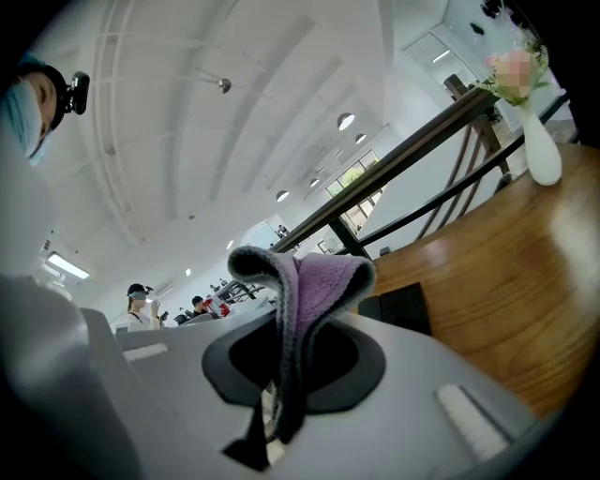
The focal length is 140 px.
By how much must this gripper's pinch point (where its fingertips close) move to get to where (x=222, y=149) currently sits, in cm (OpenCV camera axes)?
(-208.4, -254.5, 319.0)

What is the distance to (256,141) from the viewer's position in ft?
12.200

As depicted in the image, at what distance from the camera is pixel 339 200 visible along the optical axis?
22.52 inches

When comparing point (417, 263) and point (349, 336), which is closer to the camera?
point (349, 336)

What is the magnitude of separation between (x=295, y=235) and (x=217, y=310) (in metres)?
1.843

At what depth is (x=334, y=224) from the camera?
0.637m

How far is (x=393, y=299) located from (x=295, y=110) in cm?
488.0

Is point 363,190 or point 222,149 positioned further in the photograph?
point 222,149

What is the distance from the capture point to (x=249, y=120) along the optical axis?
297.0cm

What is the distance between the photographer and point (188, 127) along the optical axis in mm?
2150

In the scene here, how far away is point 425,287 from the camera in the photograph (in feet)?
0.875

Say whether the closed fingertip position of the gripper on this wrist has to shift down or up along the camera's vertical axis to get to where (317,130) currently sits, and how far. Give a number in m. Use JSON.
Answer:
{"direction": "up", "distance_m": 3.845}

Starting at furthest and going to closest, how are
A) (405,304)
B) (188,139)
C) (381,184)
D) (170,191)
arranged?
(170,191) > (188,139) > (381,184) > (405,304)

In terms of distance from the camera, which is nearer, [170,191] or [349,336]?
[349,336]

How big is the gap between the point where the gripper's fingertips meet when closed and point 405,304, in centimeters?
22.8

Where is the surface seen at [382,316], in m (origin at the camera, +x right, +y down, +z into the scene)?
(0.156, 0.142, 0.220)

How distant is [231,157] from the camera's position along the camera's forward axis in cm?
368.9

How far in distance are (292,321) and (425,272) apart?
1.355 feet

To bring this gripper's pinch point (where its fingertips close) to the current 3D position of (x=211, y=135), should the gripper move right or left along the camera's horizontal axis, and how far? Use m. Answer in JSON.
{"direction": "left", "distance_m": 2.123}

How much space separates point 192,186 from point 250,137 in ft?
7.430

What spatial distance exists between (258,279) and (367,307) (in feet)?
0.850

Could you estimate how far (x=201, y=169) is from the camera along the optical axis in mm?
3349

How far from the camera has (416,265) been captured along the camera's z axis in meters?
0.344

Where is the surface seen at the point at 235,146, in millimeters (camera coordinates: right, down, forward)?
(-1794, -2669, 3488)

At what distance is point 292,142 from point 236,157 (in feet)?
6.491

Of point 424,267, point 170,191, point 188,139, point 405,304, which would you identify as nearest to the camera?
point 405,304

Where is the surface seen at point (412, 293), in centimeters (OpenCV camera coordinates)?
(20.3, 9.7, 20.5)
